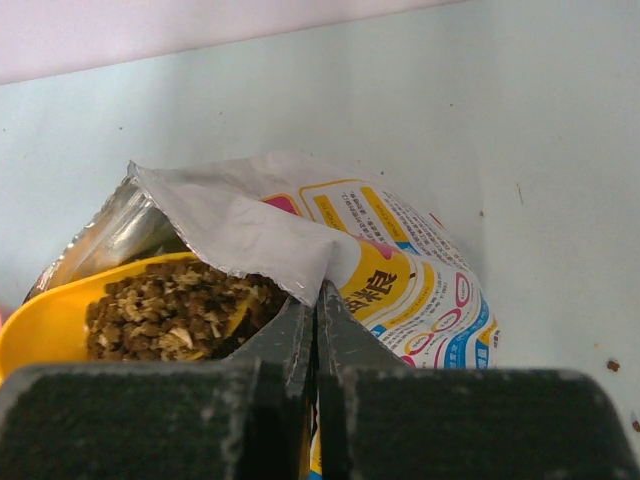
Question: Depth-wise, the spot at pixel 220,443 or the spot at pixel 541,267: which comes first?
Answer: the spot at pixel 220,443

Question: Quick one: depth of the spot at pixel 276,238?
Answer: 139 millimetres

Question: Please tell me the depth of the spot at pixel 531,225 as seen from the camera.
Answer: 433 millimetres

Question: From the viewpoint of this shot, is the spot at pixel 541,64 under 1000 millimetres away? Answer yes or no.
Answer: yes

